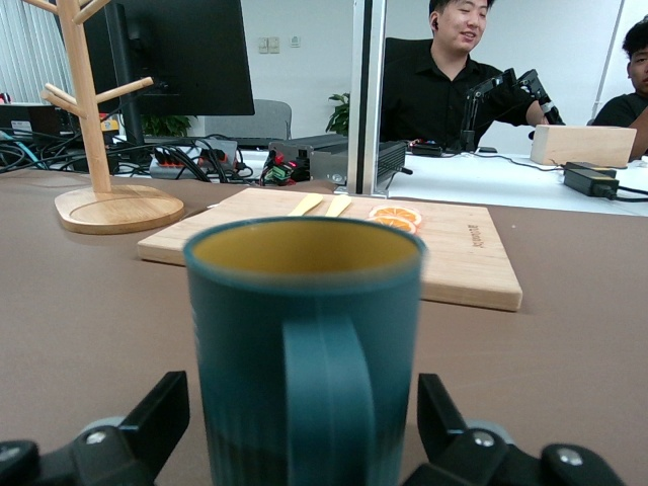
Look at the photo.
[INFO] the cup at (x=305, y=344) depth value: 0.09 m
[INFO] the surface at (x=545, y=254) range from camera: 0.40 m
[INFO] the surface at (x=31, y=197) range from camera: 0.57 m
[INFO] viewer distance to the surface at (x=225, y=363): 0.11 m
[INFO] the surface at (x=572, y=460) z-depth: 0.09 m
